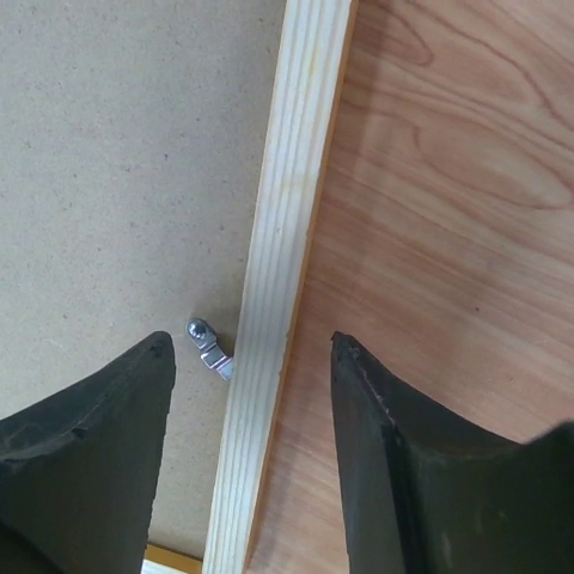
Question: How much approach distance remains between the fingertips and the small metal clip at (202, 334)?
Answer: around 0.4 inches

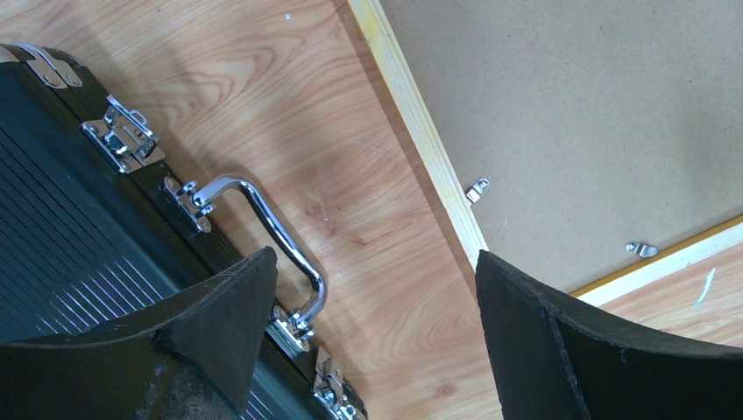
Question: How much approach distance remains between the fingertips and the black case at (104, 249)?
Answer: around 0.6 inches

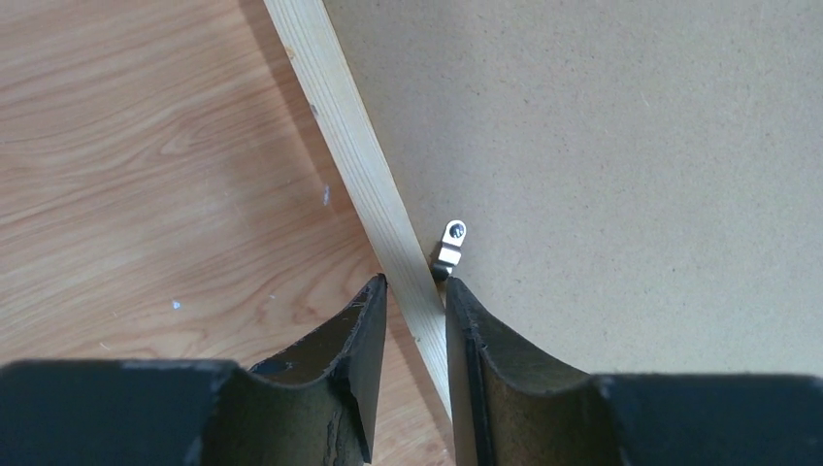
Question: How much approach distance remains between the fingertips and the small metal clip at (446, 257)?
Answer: around 0.7 inches

